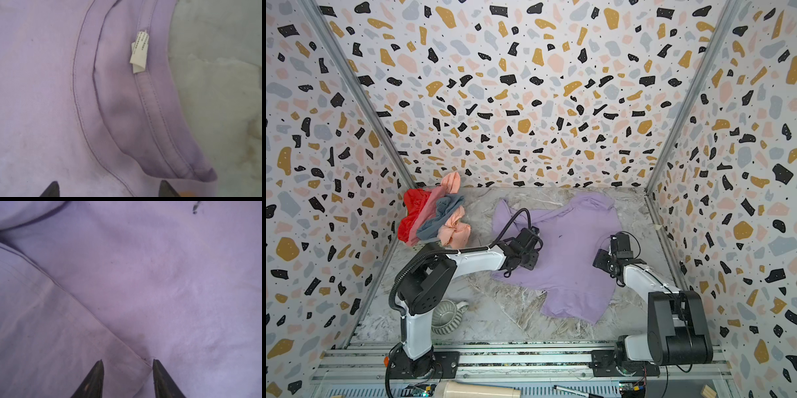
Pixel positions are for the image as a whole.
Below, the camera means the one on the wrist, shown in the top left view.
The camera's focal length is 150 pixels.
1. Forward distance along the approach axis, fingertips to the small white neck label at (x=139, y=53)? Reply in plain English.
The remaining forward travel before the fingers are even with the small white neck label at (x=139, y=53) is 2.7 inches.
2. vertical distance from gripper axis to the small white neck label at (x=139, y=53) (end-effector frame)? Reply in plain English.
The up/down move of the end effector in its own frame that lines it up with the small white neck label at (x=139, y=53) is 2.6 inches up.
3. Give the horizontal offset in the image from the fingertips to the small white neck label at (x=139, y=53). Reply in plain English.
In the left-right direction, the small white neck label at (x=139, y=53) is displaced from the claw by 1.1 inches to the right.
